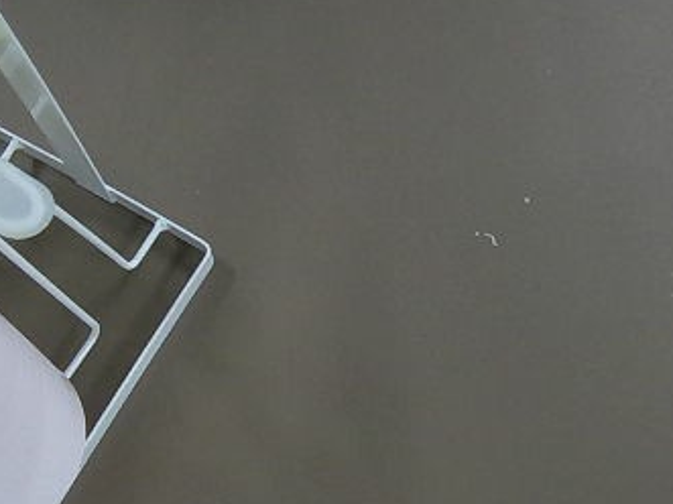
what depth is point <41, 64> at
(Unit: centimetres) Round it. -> 47
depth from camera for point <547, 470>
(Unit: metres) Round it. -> 0.41
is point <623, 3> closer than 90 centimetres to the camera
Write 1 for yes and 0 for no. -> 1
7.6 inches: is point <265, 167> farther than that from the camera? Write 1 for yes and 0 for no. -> 1
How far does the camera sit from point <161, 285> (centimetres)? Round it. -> 43
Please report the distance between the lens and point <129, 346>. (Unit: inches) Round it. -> 17
